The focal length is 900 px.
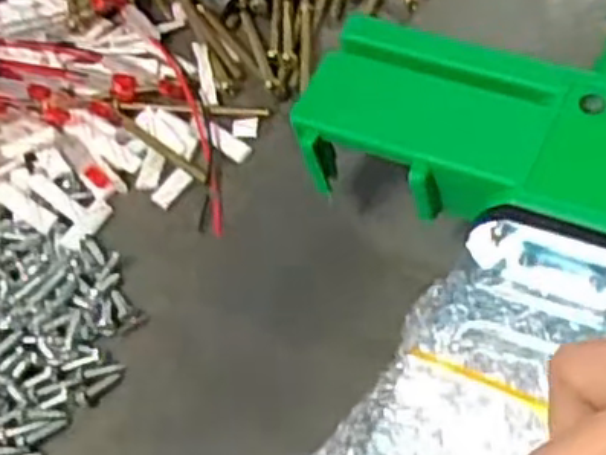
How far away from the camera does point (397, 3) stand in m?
0.370

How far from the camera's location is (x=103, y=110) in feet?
1.138

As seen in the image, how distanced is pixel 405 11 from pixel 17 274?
17.5cm

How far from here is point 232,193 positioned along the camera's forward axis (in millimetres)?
323

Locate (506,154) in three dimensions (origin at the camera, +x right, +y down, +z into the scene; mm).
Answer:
(56, -20, 247)

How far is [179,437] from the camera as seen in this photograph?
0.266 m

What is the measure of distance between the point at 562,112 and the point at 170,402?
14.2cm

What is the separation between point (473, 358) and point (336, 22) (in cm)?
18.0

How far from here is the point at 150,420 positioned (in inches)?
10.68

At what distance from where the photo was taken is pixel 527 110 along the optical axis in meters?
0.254

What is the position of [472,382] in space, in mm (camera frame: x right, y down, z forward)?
(44, 40, 231)

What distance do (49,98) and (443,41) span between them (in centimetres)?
15.1

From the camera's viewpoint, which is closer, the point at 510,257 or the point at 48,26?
the point at 510,257

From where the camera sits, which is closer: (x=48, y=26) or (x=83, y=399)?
(x=83, y=399)

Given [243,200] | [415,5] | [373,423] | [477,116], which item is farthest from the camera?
[415,5]

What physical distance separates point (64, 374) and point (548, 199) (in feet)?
0.502

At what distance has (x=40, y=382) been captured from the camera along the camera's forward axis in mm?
283

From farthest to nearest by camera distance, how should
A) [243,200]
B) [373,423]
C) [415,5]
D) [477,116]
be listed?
[415,5]
[243,200]
[477,116]
[373,423]

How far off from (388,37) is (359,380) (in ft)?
0.335

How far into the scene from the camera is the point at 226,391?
27.4 centimetres

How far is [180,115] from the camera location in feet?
1.130

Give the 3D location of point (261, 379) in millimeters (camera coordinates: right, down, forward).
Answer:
(-12, 46, 274)

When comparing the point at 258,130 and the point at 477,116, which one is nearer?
the point at 477,116
